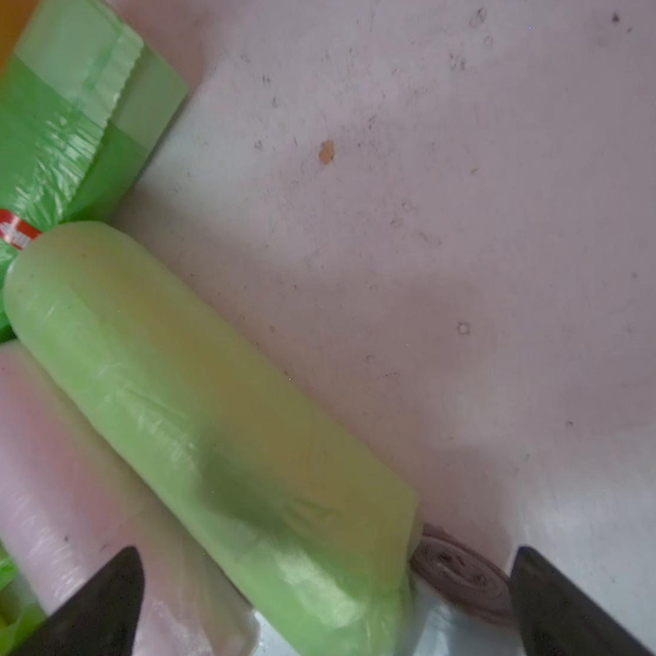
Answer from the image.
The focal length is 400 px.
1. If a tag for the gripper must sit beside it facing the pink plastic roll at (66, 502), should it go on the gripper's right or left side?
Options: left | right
left
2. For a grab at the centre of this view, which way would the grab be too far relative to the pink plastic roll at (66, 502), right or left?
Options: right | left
right
